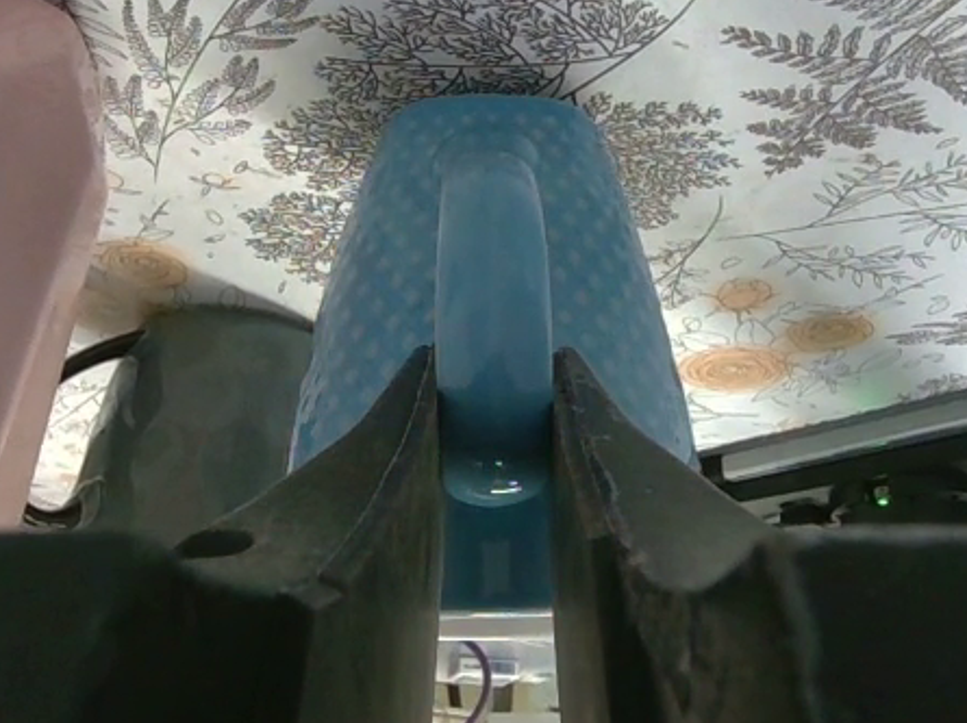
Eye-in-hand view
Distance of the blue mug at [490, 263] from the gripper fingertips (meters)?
0.03m
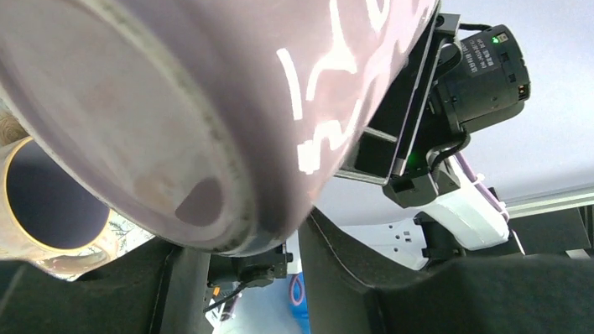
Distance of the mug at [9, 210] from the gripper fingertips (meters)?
0.16m
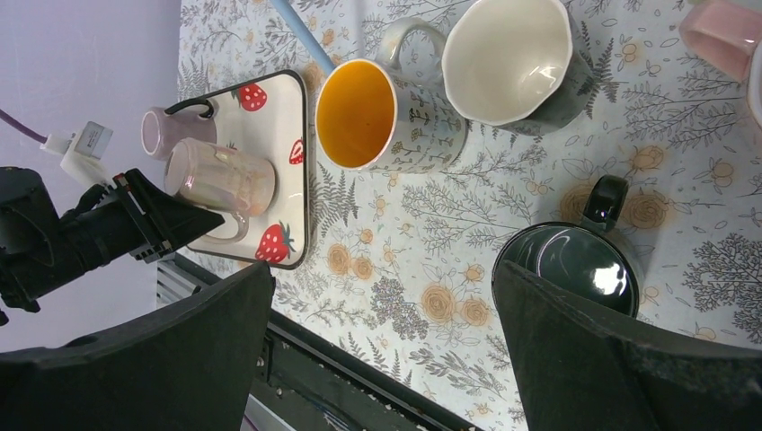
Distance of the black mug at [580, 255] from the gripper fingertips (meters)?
0.15m
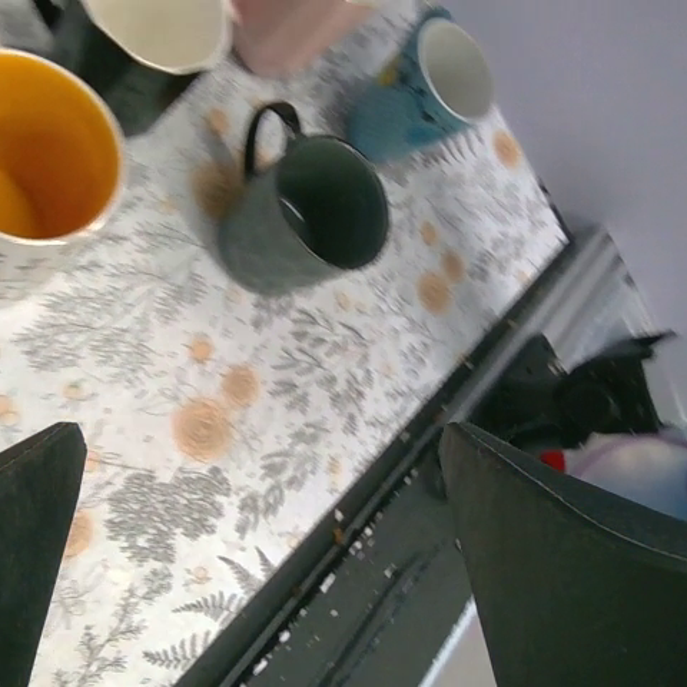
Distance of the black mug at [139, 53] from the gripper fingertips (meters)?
0.24m
